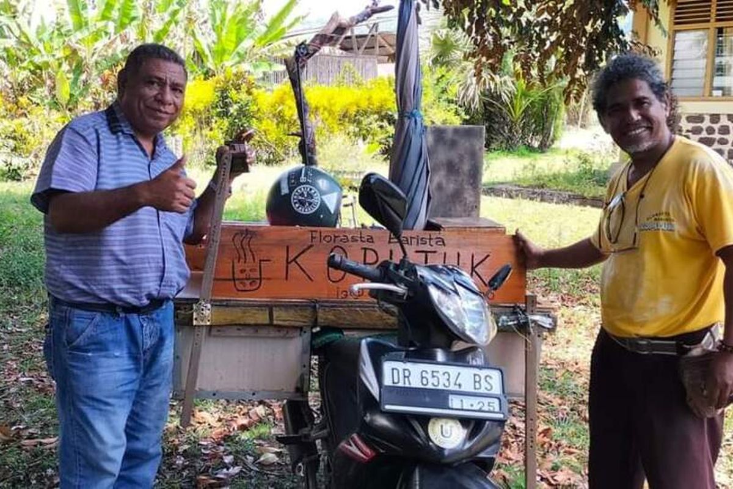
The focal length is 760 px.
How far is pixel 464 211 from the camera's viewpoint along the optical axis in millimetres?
3385

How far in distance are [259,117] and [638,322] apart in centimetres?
1138

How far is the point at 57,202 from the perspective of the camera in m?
2.19

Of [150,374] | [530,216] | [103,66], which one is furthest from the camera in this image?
[103,66]

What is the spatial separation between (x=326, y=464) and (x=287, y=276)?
2.51 feet

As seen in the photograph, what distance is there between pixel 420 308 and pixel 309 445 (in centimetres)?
118

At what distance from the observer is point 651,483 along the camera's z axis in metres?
2.40

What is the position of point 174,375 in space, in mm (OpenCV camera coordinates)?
(-705, 481, 2791)

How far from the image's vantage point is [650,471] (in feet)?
7.90

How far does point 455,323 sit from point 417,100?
1.46 metres

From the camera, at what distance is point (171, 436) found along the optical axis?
13.2 feet

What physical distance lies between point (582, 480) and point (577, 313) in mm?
2637

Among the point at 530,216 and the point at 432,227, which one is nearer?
the point at 432,227

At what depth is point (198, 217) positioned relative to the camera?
9.18 feet

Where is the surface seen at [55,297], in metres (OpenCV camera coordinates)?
(-0.95, 0.16, 2.34)

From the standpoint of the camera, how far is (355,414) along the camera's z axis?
2514 millimetres

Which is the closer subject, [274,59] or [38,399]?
[38,399]

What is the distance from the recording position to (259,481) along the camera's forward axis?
3.60m

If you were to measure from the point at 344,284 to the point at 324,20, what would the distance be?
27.0 meters

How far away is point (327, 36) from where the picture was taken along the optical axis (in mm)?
3801

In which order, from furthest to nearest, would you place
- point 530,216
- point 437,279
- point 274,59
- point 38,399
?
point 274,59 → point 530,216 → point 38,399 → point 437,279

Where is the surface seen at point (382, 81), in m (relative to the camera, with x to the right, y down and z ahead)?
(0.30, -3.01, 14.09)

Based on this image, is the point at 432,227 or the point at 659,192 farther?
the point at 432,227
